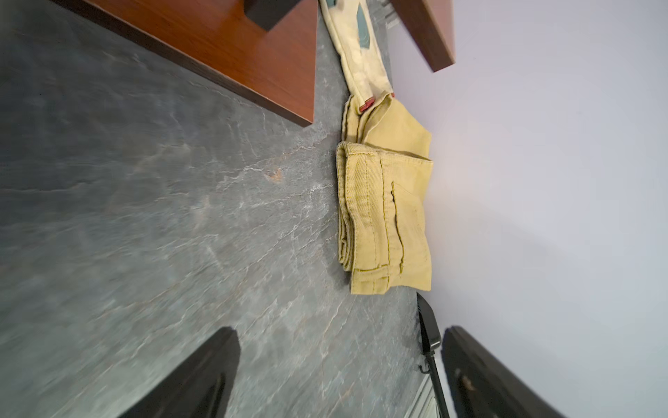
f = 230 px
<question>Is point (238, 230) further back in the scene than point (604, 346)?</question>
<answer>No.</answer>
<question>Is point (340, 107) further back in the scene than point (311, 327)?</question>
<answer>Yes.</answer>
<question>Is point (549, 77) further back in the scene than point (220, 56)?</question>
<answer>Yes.</answer>
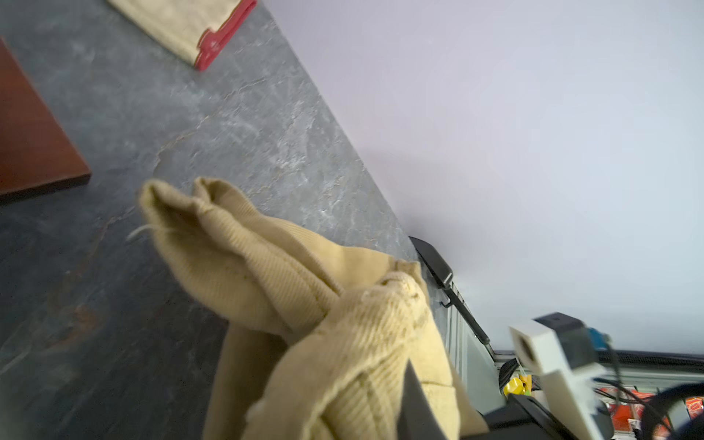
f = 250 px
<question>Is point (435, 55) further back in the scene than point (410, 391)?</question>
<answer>Yes.</answer>
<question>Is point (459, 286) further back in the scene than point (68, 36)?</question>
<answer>Yes.</answer>
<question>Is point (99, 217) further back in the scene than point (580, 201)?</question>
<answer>No.</answer>
